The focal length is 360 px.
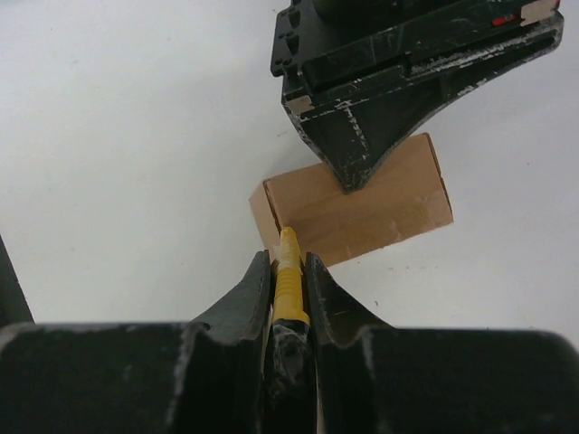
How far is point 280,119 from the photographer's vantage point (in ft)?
1.03

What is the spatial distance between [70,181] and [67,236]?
4.4cm

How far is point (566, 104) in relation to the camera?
0.37m

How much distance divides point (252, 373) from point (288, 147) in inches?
10.41

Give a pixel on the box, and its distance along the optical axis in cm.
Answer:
[380,207], 21.6 cm

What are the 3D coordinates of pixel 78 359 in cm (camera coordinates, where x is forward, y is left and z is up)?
(3.3, 2.0, -1.3)

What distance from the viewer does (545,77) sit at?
1.201 ft

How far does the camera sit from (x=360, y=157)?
0.18 meters

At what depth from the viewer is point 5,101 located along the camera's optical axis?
0.28 metres

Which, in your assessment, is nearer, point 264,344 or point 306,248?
point 264,344

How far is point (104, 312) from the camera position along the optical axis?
0.28 m

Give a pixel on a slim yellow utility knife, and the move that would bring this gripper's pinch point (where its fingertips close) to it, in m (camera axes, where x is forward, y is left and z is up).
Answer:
(289, 285), offset (-0.045, 0.000, -0.002)

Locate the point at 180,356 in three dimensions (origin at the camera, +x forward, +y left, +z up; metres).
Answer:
(0.036, 0.012, -0.014)

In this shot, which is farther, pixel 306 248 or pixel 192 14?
pixel 192 14

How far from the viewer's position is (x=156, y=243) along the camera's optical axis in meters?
0.29

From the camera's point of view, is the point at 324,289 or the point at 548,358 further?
the point at 324,289

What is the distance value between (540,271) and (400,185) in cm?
23.1

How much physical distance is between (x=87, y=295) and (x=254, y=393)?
0.26 m

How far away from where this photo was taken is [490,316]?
333 mm
